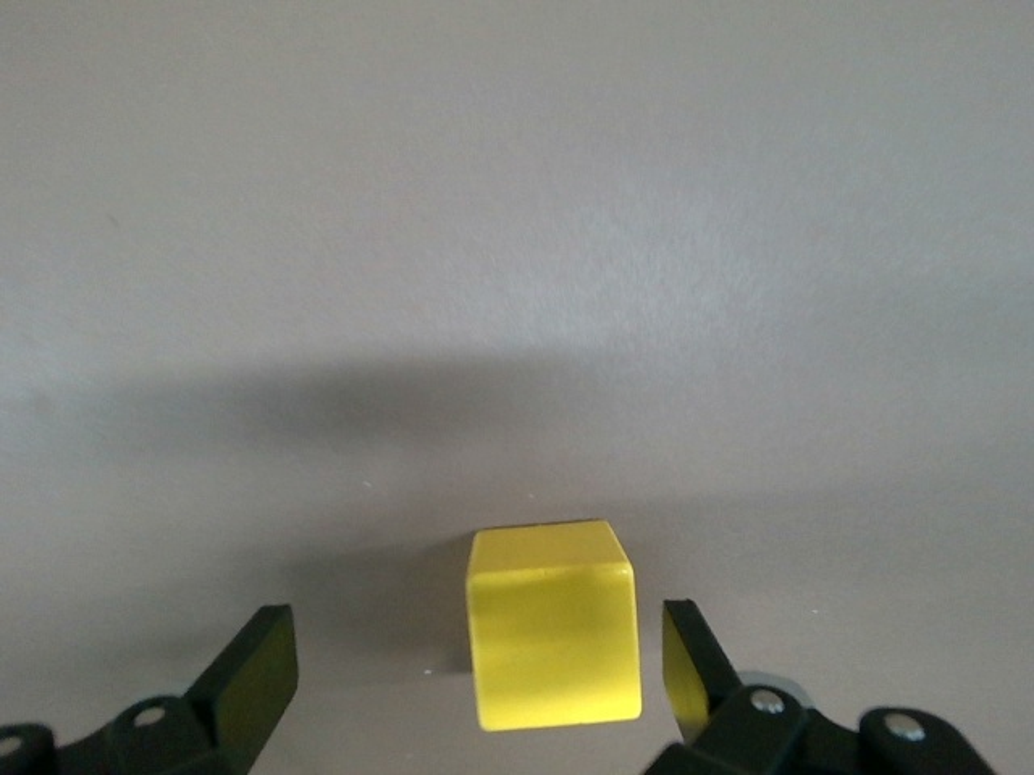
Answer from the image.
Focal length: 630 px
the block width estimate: 49mm
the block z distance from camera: 183mm
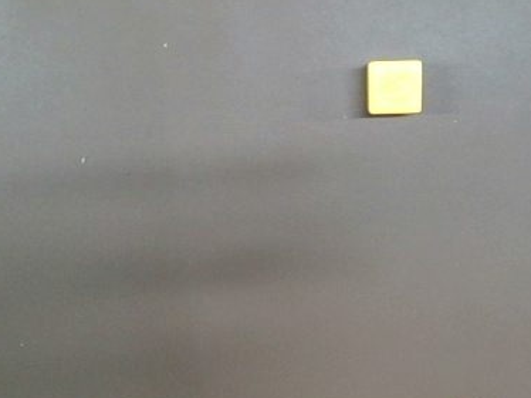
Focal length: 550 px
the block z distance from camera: 530mm
